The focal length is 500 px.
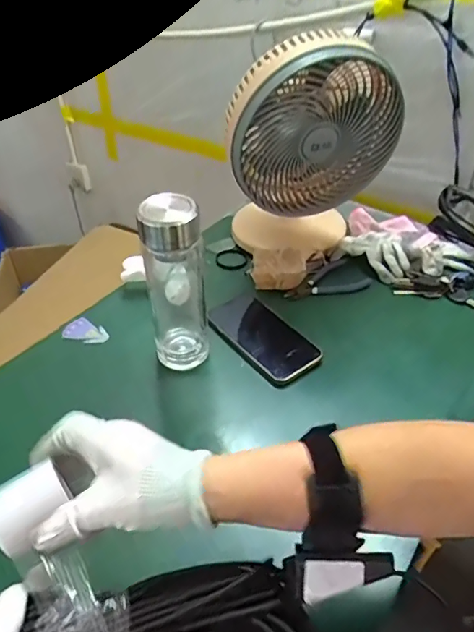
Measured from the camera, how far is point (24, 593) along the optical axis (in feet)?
1.046

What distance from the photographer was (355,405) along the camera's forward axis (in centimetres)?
62.4

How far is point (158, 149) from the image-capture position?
1.306 metres

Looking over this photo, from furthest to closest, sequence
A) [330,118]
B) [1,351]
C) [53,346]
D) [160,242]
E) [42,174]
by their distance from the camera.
[42,174]
[1,351]
[53,346]
[330,118]
[160,242]

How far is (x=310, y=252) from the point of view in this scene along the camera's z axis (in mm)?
756

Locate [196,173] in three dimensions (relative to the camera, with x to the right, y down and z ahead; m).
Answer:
(-0.102, -0.356, 1.249)

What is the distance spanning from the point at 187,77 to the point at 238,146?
0.654m

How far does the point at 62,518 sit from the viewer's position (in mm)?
332

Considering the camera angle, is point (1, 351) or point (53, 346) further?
point (1, 351)

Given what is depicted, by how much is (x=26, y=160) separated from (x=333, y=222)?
47.65 inches

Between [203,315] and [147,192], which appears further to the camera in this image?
[147,192]

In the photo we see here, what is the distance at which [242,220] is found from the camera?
2.648ft

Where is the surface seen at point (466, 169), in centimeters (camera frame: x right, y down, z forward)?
(41.0, -26.2, 89.1)

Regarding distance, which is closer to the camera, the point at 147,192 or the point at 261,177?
the point at 261,177

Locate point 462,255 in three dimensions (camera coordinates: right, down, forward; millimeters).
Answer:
(338, -91, 747)

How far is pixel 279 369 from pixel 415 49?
598 mm

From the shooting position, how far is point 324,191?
689 millimetres

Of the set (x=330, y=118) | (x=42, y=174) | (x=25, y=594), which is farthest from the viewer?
(x=42, y=174)

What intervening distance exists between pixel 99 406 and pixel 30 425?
0.296ft

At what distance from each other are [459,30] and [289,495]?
32.11 inches

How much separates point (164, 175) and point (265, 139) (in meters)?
0.775

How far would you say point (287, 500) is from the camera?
0.322m

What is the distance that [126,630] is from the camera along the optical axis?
0.317 metres
